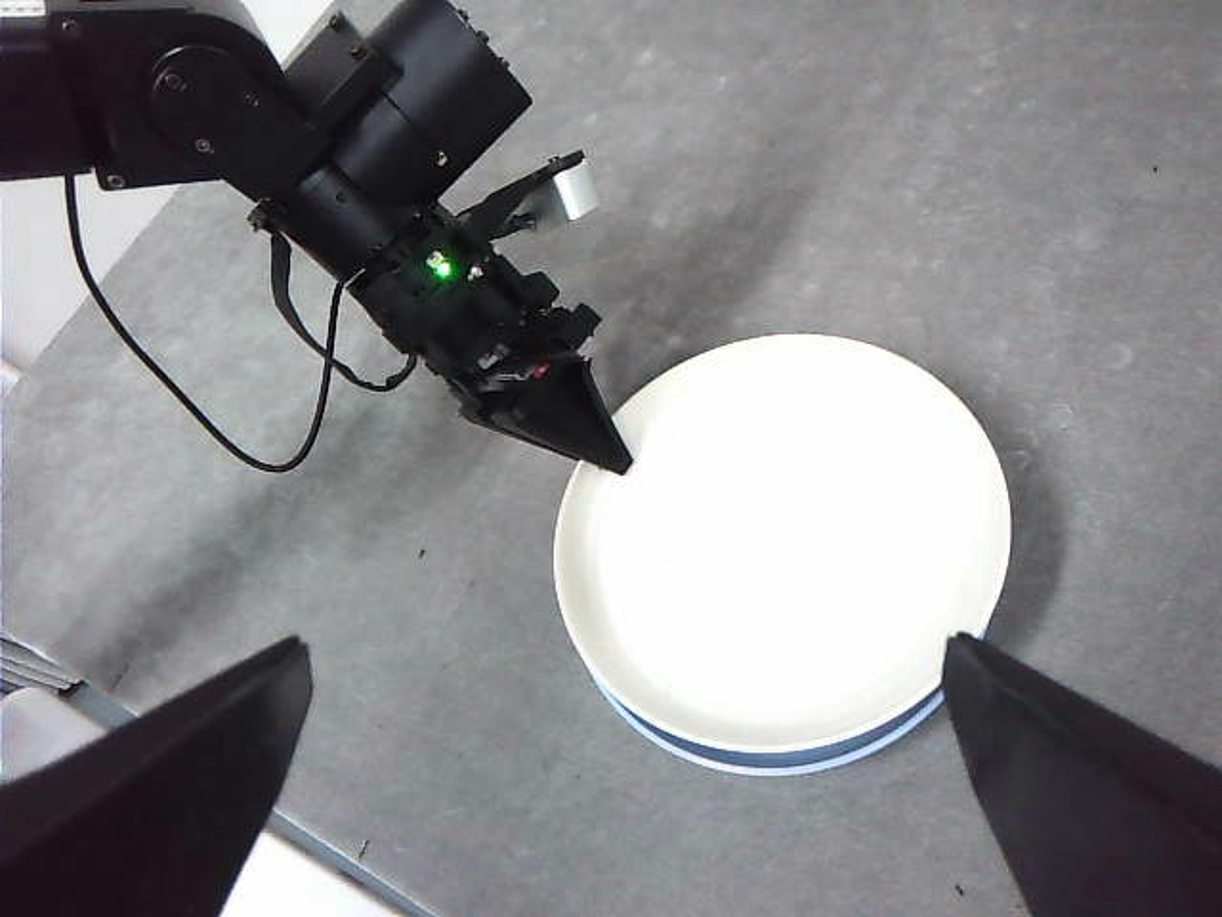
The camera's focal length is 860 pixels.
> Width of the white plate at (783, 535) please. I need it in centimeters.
20.7cm
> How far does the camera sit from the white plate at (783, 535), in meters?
0.409m
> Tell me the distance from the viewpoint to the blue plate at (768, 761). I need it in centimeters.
35.7cm
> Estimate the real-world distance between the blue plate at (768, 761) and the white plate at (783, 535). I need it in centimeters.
10.4cm
